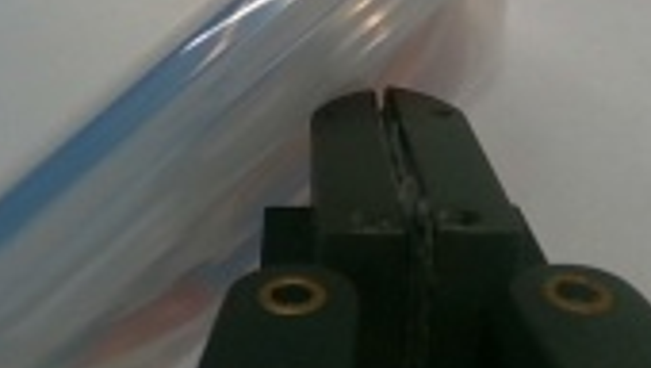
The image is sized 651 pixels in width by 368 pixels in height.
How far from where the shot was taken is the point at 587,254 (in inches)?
5.34

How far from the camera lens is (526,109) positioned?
148 millimetres

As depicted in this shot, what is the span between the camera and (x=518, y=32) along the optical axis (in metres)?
0.155

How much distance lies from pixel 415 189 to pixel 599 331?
0.087ft

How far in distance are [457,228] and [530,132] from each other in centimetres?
7.0

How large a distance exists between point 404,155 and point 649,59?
71 mm

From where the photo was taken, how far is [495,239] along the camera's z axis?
8.1 cm

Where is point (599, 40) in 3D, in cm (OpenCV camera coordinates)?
(5.0, -2.6, 15.1)

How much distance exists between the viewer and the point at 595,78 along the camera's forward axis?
0.485 ft

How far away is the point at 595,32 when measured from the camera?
0.498ft

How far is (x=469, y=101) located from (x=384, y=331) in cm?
7.5

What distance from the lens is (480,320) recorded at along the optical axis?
0.082 metres

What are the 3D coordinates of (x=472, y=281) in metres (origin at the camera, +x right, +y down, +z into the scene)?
(0.014, 0.009, 0.082)

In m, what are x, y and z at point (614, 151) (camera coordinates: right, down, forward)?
(0.049, -0.006, 0.142)

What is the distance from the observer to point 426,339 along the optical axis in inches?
3.24

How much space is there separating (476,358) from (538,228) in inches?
2.38

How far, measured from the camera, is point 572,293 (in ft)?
0.250
